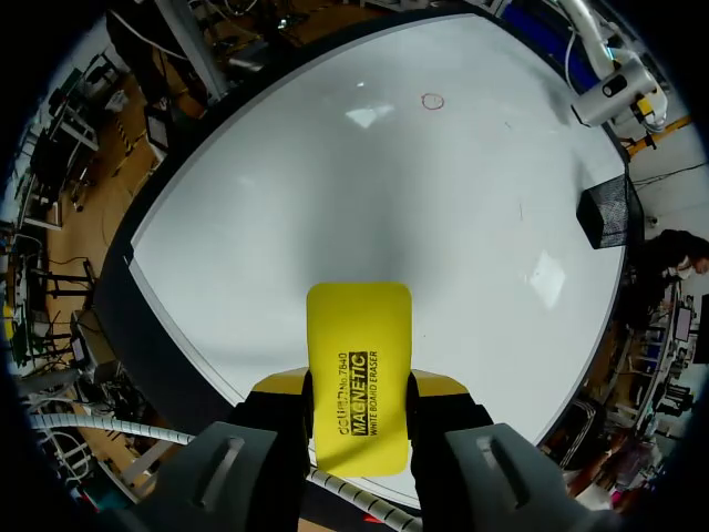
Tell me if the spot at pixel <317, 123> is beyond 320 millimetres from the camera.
no
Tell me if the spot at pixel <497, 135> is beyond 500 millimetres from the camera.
no
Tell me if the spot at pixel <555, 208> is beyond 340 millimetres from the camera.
no
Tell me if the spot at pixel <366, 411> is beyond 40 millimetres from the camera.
yes
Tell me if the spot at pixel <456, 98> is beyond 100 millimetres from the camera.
yes
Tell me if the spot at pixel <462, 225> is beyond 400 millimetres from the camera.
no
